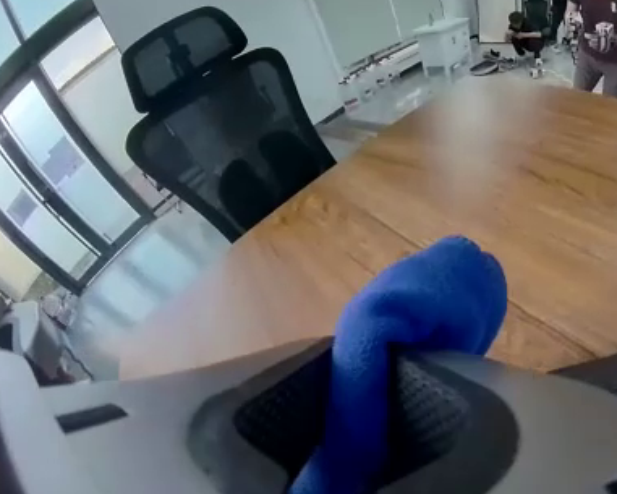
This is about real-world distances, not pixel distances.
The straight-line distance between the spot at pixel x=457, y=308 and the spot at pixel x=517, y=198 is 24.3 cm.
The straight-line distance between the spot at pixel x=232, y=148 and the spot at pixel x=347, y=26 is 388.1 cm.
The straight-line distance between the spot at pixel x=221, y=5 and the spot at pixel x=339, y=97 is 210.0 cm.
